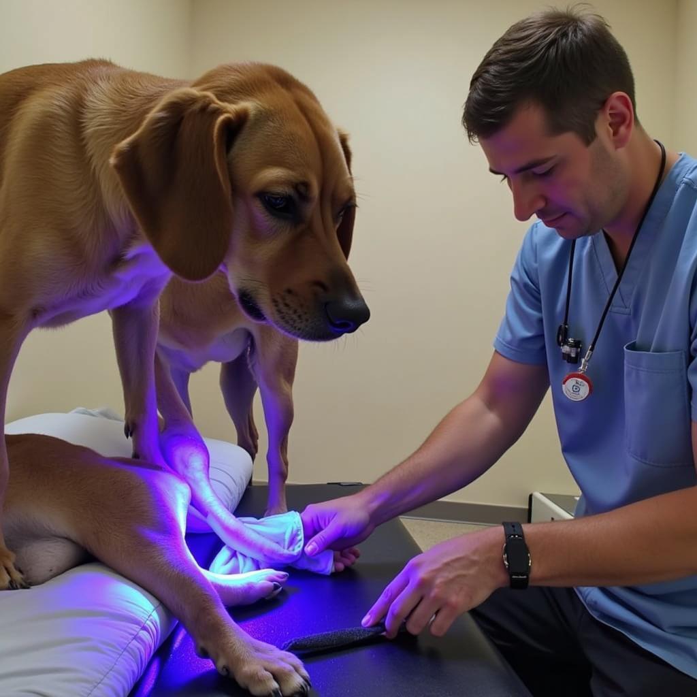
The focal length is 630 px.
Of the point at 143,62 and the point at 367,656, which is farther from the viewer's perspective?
the point at 143,62

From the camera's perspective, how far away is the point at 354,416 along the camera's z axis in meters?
2.98

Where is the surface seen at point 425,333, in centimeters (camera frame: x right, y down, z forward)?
(36, -7, 294)

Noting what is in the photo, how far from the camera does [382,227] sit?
2924 mm

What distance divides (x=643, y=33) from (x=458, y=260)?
126 cm

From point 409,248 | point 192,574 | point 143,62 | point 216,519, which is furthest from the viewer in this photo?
point 409,248

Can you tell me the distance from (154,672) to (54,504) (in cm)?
29

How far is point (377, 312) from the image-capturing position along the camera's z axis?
2.95 meters

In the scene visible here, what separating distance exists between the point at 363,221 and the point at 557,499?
1.52 m

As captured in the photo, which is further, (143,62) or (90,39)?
(143,62)

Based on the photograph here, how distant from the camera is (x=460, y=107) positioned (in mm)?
2883

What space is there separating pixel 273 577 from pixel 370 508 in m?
0.24

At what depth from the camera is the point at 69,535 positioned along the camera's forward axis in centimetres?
96

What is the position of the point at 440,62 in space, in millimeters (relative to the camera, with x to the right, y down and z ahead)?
(414, -1282, 2844)

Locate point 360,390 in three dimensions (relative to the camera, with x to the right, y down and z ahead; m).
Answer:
(0.06, 0.20, 2.97)

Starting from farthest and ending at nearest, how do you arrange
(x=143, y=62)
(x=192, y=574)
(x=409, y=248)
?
1. (x=409, y=248)
2. (x=143, y=62)
3. (x=192, y=574)

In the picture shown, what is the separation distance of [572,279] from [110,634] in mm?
987

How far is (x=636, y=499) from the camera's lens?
1.08 meters

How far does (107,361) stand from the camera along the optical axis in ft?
7.38

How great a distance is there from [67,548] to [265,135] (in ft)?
2.24

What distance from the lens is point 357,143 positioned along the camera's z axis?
291cm

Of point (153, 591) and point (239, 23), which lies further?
point (239, 23)

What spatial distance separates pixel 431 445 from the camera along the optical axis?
1.34 metres
